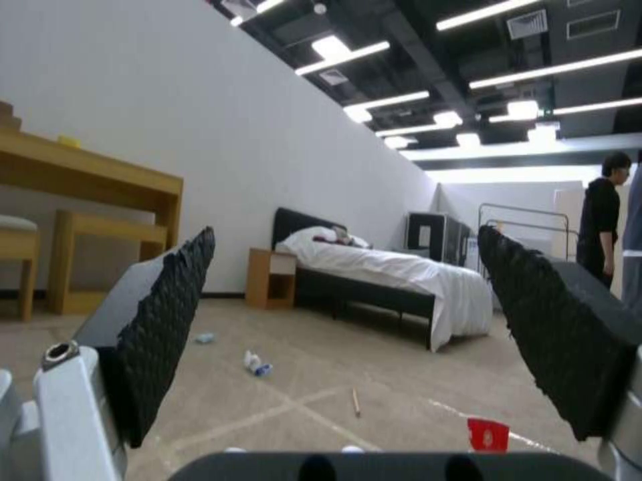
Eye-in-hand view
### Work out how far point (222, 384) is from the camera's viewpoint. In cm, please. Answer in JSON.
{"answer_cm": 134.6}

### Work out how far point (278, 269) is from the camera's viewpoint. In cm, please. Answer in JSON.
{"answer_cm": 314.1}

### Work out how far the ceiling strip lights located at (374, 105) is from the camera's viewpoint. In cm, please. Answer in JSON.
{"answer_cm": 798.1}

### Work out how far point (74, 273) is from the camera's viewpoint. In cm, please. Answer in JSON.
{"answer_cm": 230.7}

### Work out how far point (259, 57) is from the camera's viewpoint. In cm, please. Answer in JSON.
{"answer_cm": 349.3}

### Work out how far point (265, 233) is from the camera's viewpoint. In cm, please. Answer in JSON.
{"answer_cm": 363.4}

